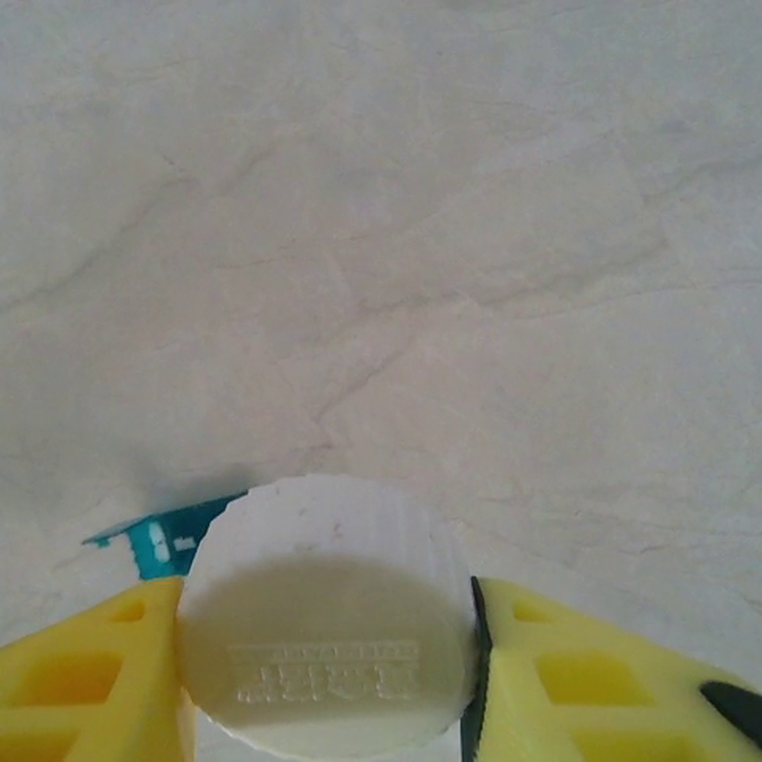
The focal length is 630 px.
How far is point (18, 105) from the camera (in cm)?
42.2
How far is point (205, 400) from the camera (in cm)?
38.9
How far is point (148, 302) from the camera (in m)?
0.40
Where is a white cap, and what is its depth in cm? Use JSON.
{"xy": [329, 615], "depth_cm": 7.8}
